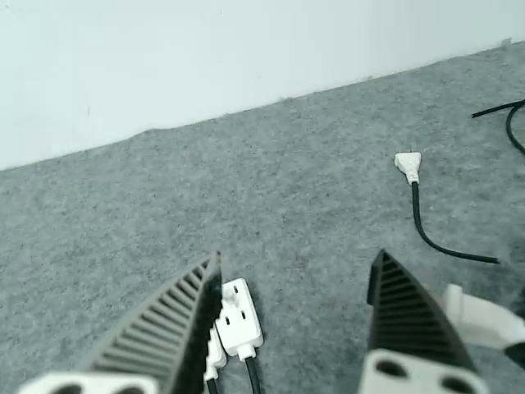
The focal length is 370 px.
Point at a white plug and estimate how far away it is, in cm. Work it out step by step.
Position in the image: (407, 162)
Edges: (398, 167), (418, 167)
Span in the image = 418 - 398 = 20 px
Actual span ≈ 1.8 cm
Distance = focal length · actual span / span in the image = 370 · 1.8 / 20 = 33.3 cm
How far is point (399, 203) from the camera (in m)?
0.335
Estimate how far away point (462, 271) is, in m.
0.276
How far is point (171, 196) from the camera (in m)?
0.400
